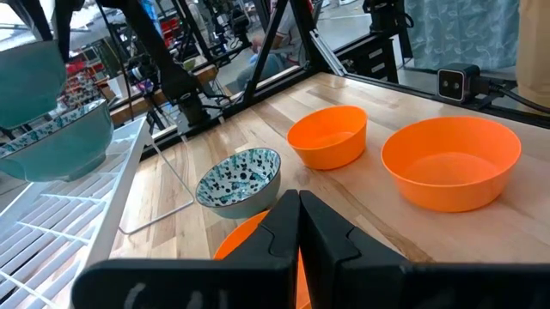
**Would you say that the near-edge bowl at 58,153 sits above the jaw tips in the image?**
yes

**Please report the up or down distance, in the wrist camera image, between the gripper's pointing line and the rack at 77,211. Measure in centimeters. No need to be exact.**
down by 7

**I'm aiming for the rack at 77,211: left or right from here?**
left

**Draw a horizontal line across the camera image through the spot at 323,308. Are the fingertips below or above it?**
above

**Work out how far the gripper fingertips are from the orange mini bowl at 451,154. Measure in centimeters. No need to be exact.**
29

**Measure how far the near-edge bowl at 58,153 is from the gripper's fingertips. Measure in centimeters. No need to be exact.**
26

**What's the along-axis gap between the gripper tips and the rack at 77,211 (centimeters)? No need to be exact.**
10

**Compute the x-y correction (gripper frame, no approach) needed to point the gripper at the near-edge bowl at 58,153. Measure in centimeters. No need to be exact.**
left by 21, down by 3

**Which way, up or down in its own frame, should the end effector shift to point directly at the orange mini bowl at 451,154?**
down

